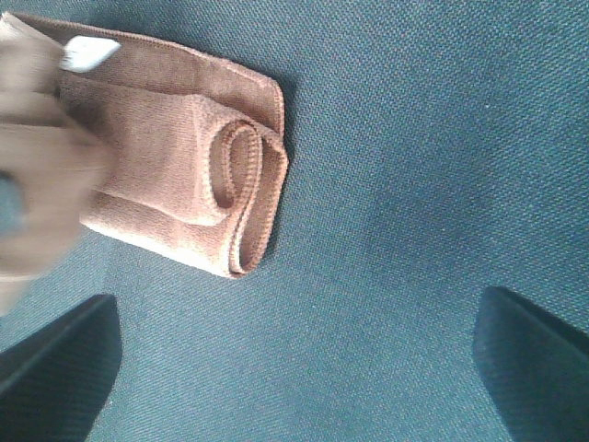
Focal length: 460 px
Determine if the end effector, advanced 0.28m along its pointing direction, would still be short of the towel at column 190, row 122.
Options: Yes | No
No
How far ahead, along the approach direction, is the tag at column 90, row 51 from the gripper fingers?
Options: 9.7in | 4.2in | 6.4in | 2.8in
6.4in
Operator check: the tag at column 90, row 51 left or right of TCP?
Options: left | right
left
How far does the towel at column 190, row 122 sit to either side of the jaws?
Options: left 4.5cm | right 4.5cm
left 4.5cm
